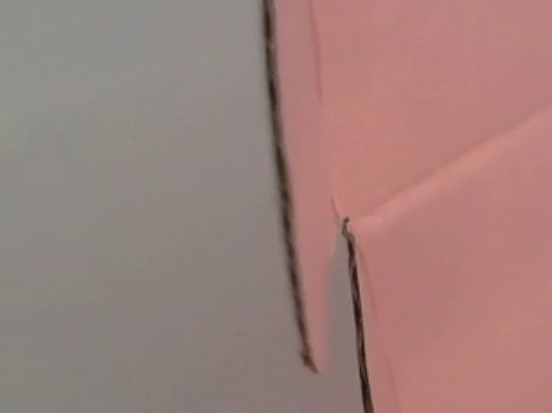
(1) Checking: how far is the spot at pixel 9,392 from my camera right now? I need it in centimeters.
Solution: 17
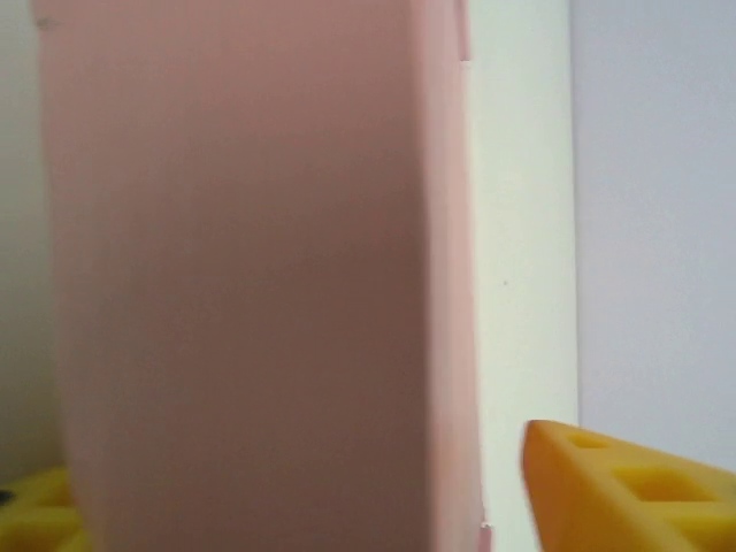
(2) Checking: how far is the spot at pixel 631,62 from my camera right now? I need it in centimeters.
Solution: 42
